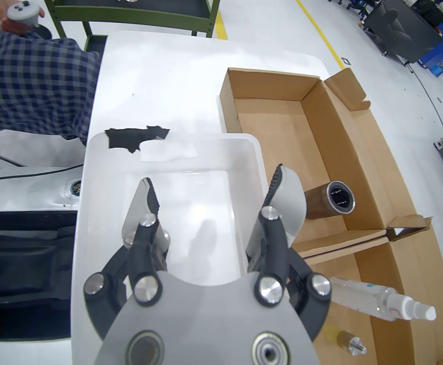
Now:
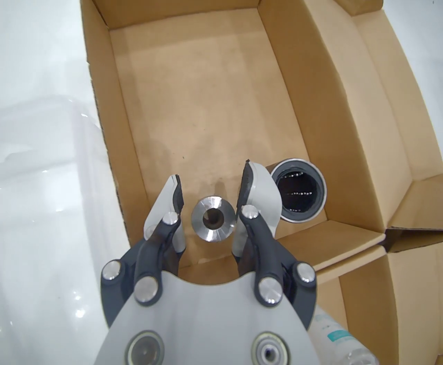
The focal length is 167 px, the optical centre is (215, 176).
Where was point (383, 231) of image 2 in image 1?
[384, 228]
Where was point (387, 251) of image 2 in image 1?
[389, 240]
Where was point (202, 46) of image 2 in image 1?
[271, 118]
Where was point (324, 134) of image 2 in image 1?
[343, 175]
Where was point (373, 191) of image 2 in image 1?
[375, 206]
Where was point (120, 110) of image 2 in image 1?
hidden
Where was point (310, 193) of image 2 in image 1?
[345, 201]
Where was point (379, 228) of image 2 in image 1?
[381, 227]
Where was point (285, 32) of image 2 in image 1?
[318, 118]
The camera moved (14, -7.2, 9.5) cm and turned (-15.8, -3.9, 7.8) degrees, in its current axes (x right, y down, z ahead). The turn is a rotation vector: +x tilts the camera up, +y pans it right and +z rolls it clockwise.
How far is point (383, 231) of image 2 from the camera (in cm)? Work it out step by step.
Match in image 1: (384, 228)
Lens distortion: too large to triangulate
Depth by eye ≈ 14.0 cm
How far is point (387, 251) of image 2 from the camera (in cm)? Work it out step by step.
Match in image 1: (389, 240)
Lens distortion: too large to triangulate
Depth by eye ≈ 13.8 cm
